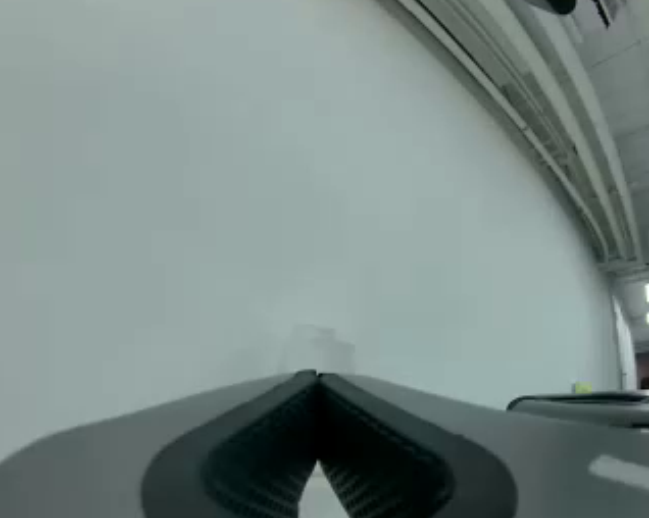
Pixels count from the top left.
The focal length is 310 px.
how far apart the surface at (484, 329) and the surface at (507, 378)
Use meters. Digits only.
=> 0.221
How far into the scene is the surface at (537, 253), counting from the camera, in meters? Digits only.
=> 1.392
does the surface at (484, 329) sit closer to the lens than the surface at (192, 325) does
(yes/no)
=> no
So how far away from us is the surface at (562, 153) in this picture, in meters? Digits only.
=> 1.864
